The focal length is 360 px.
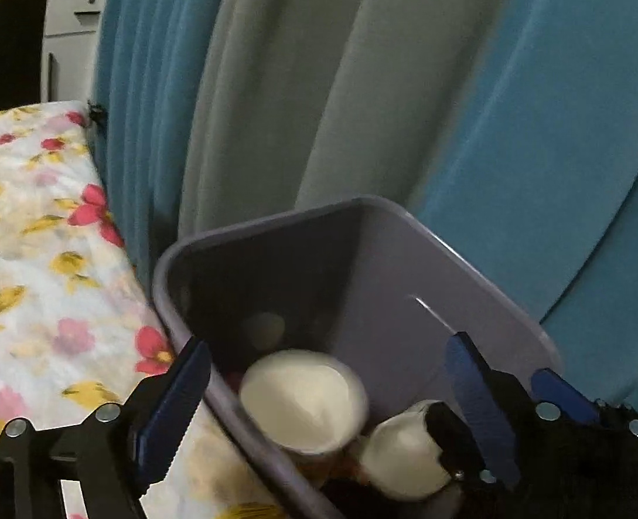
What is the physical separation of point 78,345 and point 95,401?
3.7cm

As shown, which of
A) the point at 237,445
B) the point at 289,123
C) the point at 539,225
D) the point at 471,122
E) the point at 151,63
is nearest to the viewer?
the point at 237,445

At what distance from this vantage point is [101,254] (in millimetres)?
220

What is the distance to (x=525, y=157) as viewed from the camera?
0.228 metres

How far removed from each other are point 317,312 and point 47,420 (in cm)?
27.7

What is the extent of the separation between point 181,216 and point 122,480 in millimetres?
480

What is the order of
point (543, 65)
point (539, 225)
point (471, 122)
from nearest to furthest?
point (543, 65)
point (539, 225)
point (471, 122)

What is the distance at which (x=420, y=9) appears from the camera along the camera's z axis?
21.6cm

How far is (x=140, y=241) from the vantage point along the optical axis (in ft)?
2.275

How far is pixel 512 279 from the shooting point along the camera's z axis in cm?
26.6

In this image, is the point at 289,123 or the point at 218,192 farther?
the point at 218,192

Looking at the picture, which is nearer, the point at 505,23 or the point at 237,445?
the point at 237,445

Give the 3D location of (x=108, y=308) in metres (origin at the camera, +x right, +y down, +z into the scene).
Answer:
(-0.131, 0.031, 0.193)

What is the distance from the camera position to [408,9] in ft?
0.717

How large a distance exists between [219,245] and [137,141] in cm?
55.2

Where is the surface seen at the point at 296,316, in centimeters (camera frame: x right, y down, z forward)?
(-2.2, 5.4, 34.0)

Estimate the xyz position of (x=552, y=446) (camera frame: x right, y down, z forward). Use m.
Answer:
(0.054, 0.044, 0.062)

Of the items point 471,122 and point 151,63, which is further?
point 151,63

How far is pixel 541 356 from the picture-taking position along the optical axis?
241 millimetres

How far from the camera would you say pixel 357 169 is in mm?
311

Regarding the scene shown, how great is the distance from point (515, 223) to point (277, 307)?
208 millimetres

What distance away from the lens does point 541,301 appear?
250mm

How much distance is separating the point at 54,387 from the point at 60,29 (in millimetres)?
1199
